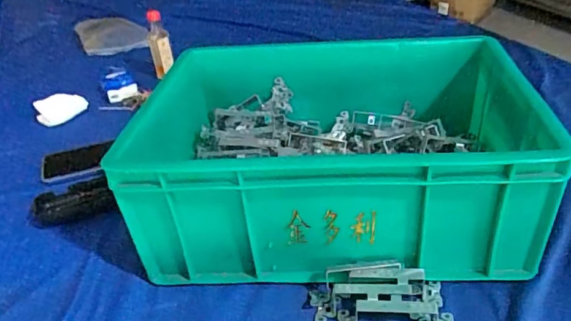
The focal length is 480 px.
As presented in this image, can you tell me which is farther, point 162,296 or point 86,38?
point 86,38

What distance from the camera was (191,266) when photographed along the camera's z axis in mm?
485

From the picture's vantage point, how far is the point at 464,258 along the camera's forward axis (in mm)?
458

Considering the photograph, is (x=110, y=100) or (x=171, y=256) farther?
(x=110, y=100)

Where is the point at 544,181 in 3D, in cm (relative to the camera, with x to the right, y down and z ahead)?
(21.5, 1.7, 38.7)

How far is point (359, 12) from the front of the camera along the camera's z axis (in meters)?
1.456

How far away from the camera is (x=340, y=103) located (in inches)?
26.27

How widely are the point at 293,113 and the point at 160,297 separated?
310 millimetres

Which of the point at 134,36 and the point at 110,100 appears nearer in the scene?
the point at 110,100

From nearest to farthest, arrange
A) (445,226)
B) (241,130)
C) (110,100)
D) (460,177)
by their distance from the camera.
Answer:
(460,177)
(445,226)
(241,130)
(110,100)

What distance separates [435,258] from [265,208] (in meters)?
0.178

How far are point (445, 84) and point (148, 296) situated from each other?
0.442 m

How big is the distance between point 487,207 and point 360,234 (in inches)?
4.59

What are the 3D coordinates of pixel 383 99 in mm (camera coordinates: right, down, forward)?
(134, -82, 661)

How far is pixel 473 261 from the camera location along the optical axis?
45.8cm

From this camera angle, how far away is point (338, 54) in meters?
0.639

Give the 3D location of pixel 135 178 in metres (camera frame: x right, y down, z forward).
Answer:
(-0.126, 0.017, 0.423)

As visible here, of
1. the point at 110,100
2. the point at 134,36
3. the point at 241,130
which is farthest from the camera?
the point at 134,36

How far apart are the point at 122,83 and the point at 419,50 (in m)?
0.532

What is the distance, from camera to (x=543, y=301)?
0.423 metres

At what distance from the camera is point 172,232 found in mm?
464

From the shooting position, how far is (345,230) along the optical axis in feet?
1.461

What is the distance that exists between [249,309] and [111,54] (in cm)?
80.6
